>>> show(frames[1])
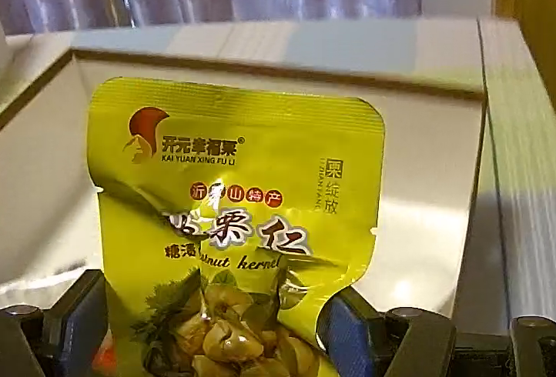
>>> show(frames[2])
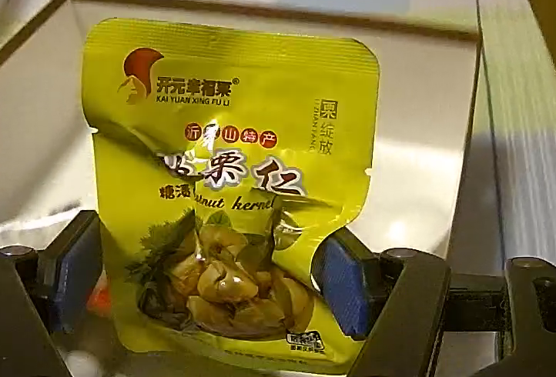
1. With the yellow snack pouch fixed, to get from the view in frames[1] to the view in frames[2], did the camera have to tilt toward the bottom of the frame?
Yes.
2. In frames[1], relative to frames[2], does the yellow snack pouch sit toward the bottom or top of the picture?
Bottom.
